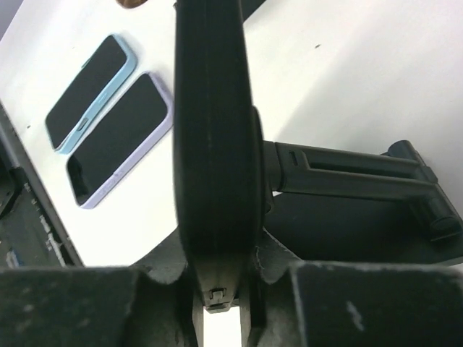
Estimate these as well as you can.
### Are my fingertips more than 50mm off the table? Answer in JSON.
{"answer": true}

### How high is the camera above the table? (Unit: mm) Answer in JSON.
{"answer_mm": 206}

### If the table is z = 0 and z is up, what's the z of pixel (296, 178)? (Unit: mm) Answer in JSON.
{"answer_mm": 94}

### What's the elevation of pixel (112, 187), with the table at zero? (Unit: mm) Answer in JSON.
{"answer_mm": 0}

